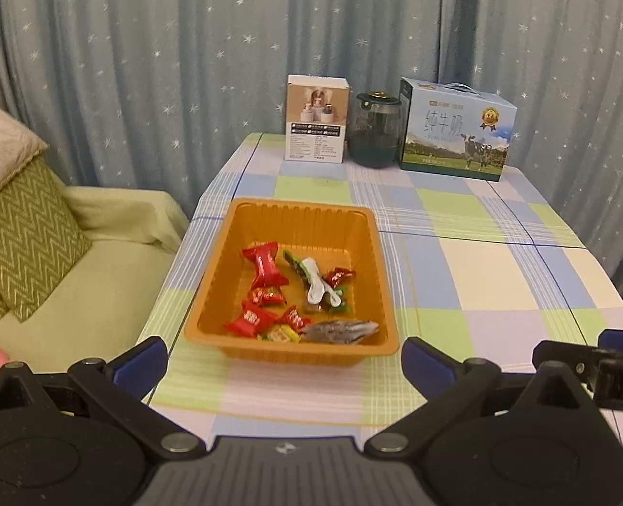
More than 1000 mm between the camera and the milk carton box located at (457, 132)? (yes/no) No
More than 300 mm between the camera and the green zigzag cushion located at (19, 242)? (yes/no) Yes
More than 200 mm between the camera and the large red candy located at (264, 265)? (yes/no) Yes
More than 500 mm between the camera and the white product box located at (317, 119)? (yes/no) Yes
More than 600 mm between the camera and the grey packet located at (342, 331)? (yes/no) No
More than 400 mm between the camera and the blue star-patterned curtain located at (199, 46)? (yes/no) Yes
